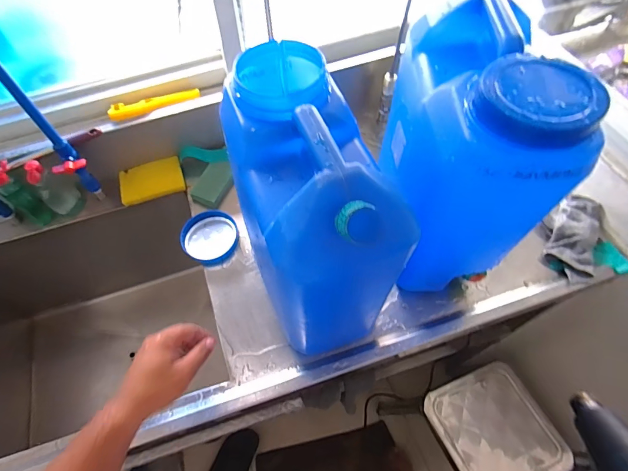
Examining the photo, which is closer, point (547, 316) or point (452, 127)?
point (452, 127)

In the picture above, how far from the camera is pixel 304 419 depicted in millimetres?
1405

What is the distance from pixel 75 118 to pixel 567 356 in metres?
1.279

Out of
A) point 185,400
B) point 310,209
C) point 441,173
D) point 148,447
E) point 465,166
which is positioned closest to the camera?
point 310,209

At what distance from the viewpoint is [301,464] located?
1341mm

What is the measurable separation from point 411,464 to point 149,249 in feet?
3.948

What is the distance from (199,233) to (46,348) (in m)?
0.689

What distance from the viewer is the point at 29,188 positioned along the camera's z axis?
732 millimetres

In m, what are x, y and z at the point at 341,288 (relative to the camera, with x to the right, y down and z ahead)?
(0.032, 0.068, 0.475)

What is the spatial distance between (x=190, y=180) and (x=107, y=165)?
0.192 meters

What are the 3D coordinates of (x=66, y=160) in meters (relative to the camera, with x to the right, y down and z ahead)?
(-0.507, -0.152, 0.699)

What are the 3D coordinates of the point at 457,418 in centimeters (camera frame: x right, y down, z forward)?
(38.1, 49.4, 103.0)

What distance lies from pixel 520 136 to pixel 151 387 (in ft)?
1.657

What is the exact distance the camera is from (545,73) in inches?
16.31

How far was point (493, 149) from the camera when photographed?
403 mm

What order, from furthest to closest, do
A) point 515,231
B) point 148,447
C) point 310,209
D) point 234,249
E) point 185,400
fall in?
1. point 148,447
2. point 234,249
3. point 185,400
4. point 515,231
5. point 310,209

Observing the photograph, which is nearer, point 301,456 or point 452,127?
point 452,127

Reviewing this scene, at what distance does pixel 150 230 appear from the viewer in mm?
1192

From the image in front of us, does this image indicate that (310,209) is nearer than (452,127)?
Yes

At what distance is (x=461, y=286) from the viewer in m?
0.749

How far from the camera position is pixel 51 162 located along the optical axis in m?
0.731

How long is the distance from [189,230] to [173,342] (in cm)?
35.3

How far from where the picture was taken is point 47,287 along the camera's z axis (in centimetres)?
100.7
